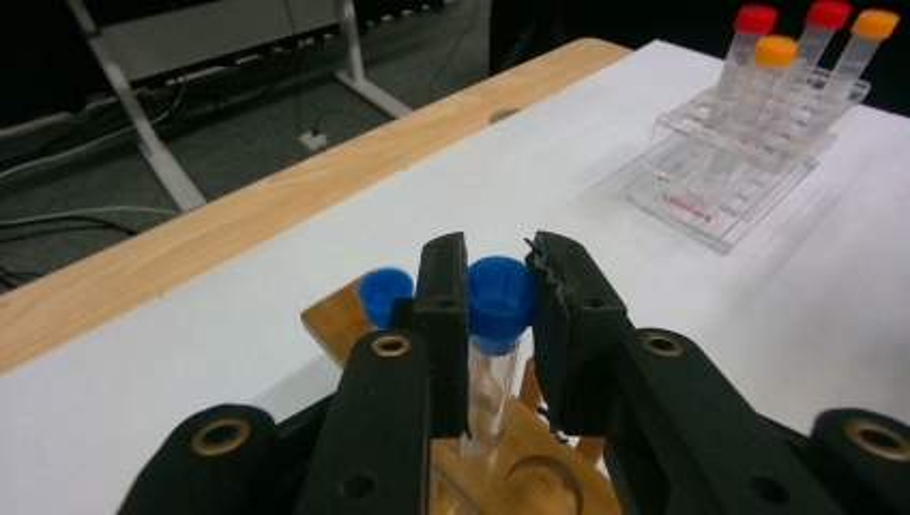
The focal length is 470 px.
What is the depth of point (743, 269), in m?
0.309
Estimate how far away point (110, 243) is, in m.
1.225
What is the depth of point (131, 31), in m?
1.272
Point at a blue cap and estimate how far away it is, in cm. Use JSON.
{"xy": [501, 284], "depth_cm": 9.2}
